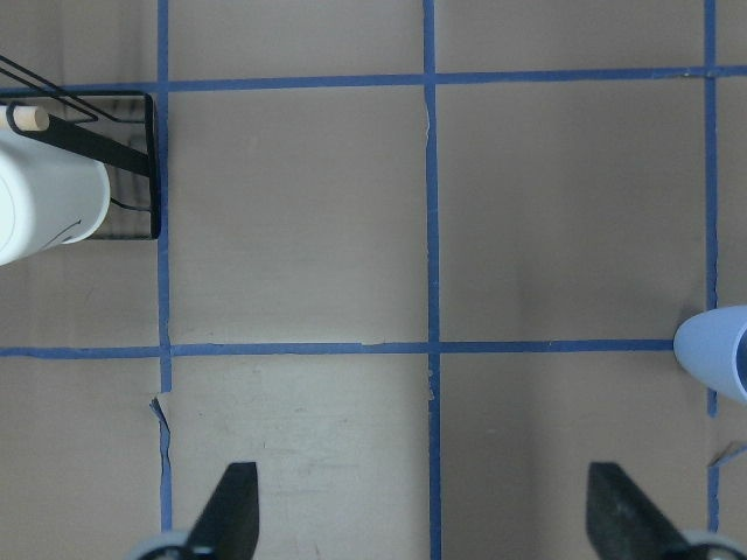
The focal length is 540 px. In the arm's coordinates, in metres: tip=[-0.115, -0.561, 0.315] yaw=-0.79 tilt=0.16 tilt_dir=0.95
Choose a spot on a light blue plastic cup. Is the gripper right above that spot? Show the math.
Light blue plastic cup: pixel (709, 341)
Spot straight below the gripper: (404, 364)
Offset right in the image ≈ 0.227 m
Offset up in the image ≈ 0.020 m
Image right, in the arm's axes = (cos(yaw), sin(yaw)) = (cos(-0.79), sin(-0.79)) = (0.704, -0.710)
Image up, in the arm's axes = (-sin(yaw), cos(yaw)) = (0.710, 0.704)
Move = offset right · image right + offset up · image up = 0.227 · (0.704, -0.710) + 0.020 · (0.710, 0.704) = (0.174, -0.147) m
Target = tip + move = (-0.115, -0.561) + (0.174, -0.147) = (0.059, -0.708) m
Length of the move = √(0.174² + (-0.147)²) = 0.228 m
Lined up (within 0.02 m)? 0.228 ≥ 0.02, so no
